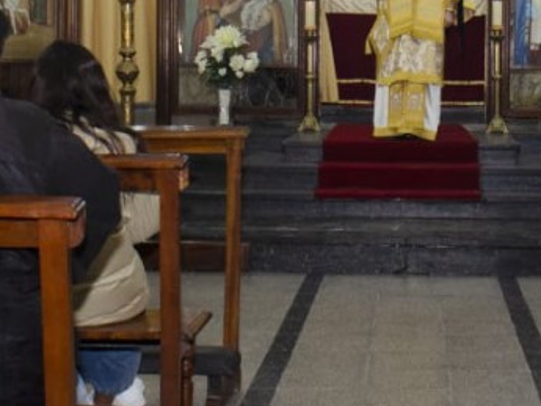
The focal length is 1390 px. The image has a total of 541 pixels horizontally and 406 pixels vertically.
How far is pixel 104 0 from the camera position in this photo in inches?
613

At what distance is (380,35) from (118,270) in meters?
7.56

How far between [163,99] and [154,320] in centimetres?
989

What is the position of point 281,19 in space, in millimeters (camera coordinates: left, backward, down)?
(-112, -14186, -1876)

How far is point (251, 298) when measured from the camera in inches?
319

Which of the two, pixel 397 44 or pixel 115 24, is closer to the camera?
pixel 397 44

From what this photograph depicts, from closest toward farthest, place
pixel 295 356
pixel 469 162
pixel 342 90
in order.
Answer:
1. pixel 295 356
2. pixel 469 162
3. pixel 342 90

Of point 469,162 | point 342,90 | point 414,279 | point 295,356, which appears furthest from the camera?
point 342,90

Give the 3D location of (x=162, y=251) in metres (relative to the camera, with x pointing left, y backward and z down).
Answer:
(0.33, -4.34, 0.15)

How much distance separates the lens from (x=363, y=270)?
9080 mm

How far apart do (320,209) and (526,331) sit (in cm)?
302

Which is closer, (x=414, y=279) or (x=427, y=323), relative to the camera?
(x=427, y=323)

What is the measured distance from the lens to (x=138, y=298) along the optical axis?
451cm

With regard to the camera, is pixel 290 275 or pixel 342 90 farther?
pixel 342 90

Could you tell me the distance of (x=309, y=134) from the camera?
39.2 ft

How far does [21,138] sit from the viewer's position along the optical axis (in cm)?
323

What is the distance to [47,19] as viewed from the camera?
1432cm

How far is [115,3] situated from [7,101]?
40.5 feet

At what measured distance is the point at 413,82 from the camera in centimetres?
1134

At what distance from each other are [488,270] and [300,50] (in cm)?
564

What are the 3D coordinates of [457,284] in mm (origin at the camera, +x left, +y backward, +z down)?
(-1163, -8686, 507)

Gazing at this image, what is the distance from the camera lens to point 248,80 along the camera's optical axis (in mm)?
14198

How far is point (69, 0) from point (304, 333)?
795 centimetres
